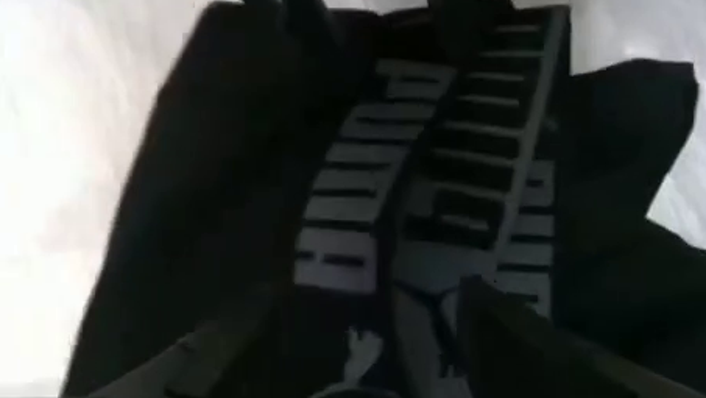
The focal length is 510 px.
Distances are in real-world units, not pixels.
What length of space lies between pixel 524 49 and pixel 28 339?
22.4 centimetres

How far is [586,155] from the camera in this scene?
164 mm

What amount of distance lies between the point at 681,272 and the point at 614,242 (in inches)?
0.83

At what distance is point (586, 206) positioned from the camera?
16.1cm

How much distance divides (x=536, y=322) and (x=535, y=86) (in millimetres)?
69

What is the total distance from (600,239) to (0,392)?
245 millimetres

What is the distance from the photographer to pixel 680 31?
18.5 centimetres

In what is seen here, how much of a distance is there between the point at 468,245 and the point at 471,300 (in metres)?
0.026

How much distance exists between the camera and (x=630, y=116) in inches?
6.49

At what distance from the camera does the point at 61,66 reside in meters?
0.243

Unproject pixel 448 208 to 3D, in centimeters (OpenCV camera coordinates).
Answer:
(2.3, 0.2, 12.5)

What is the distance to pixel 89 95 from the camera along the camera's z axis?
0.768 feet

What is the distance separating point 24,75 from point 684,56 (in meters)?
0.290

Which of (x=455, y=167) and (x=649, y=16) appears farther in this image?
(x=649, y=16)

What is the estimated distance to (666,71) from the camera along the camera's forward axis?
0.168 m

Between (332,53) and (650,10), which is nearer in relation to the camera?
(332,53)

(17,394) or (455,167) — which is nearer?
(455,167)

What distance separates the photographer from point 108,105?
0.755 ft

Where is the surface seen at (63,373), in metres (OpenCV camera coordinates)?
(-0.122, 0.073, 0.201)

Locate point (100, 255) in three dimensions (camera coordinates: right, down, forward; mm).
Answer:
(-110, 24, 211)

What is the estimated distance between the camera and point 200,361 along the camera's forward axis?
65mm
